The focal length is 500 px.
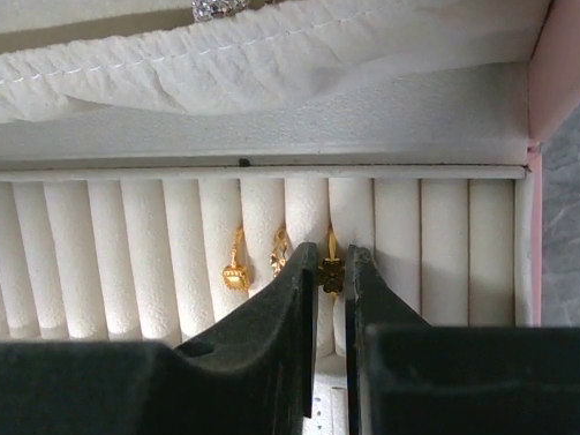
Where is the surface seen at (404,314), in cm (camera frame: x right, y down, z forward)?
(2.2, 1.8, 9.4)

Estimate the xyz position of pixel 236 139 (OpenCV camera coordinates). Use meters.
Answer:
(-0.014, -0.021, 0.136)

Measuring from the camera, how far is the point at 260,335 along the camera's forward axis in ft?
0.287

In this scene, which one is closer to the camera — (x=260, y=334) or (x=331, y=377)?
(x=260, y=334)

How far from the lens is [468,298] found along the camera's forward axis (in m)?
0.138

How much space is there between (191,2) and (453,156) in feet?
0.228

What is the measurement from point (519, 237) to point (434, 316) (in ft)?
0.117

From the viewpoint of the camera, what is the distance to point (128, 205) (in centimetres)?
16.7

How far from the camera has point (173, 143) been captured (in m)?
0.142

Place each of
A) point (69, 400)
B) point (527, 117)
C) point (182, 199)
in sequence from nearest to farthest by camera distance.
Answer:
1. point (69, 400)
2. point (527, 117)
3. point (182, 199)

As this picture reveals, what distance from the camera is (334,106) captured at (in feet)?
0.405

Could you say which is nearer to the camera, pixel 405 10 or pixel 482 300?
pixel 405 10

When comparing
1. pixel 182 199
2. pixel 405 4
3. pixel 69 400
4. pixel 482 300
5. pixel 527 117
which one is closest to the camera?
pixel 69 400

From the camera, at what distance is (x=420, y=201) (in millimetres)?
138

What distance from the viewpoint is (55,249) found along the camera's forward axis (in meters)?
0.180

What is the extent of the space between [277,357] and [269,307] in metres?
0.017

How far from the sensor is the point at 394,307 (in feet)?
0.317

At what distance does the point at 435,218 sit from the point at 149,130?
0.270 feet

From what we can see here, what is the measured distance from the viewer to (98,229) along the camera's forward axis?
173mm

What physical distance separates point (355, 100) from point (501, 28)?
0.041m

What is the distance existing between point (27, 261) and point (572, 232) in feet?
0.662

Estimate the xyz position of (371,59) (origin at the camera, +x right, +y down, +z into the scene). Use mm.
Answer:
(16, -30, 93)

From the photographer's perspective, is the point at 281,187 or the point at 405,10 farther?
the point at 281,187
